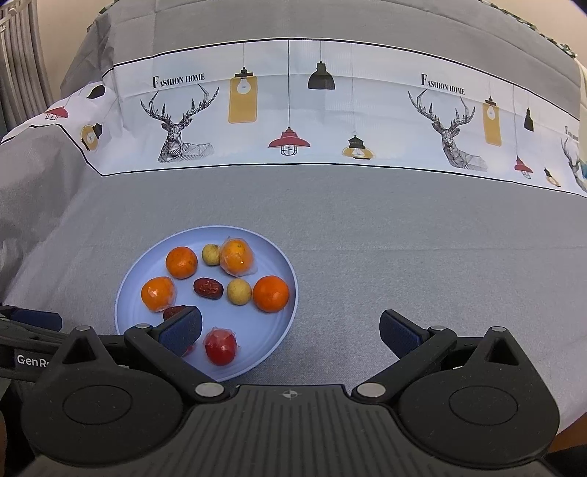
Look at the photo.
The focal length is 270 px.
Input: Work out how far pixel (221, 228) is from the camera's viewpoint. [centimetres]
Output: 33.2
Input: Estimate the distance from the camera to pixel (114, 215). [centimetres]
Output: 38.8
Input: How far is pixel (315, 64) from where the picture was taken (centimetres)?
Output: 48.9
